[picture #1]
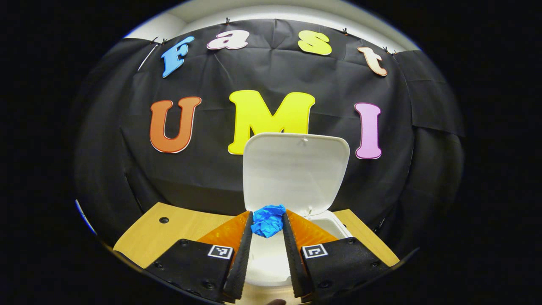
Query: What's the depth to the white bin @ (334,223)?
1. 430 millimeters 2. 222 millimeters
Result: 2. 222 millimeters
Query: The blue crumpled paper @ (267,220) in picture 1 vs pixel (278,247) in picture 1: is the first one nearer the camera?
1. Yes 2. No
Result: 1. Yes
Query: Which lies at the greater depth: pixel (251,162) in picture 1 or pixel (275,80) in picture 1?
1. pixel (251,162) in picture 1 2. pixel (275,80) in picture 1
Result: 2. pixel (275,80) in picture 1
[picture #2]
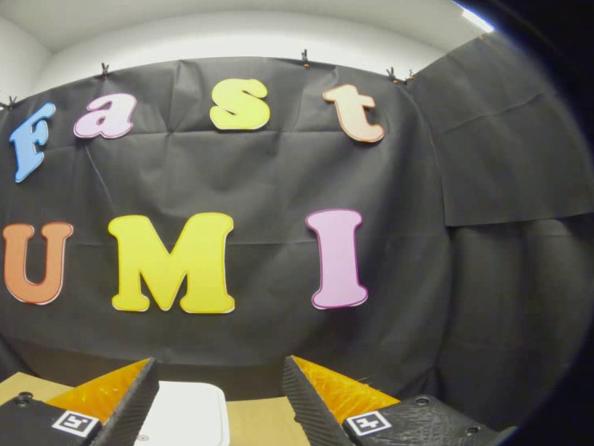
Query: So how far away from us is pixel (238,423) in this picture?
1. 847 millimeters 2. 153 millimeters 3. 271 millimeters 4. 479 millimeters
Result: 4. 479 millimeters
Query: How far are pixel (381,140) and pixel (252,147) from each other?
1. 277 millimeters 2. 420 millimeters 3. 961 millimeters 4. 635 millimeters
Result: 2. 420 millimeters
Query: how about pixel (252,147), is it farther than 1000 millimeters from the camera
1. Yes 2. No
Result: 2. No
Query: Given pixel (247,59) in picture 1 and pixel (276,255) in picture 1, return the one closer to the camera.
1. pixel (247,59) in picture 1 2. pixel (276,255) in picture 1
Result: 2. pixel (276,255) in picture 1
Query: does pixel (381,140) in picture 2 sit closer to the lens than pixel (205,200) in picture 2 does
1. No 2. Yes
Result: 1. No
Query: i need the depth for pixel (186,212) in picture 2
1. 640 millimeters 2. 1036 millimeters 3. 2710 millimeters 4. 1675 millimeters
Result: 1. 640 millimeters
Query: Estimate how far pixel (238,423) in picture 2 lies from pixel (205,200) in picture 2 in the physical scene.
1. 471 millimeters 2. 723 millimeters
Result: 2. 723 millimeters
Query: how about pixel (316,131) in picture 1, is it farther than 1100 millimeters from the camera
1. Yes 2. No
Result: 2. No
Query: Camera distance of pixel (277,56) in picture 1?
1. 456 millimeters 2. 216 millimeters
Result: 1. 456 millimeters
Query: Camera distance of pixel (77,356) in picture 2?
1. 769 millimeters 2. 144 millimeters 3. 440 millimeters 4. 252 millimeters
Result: 3. 440 millimeters
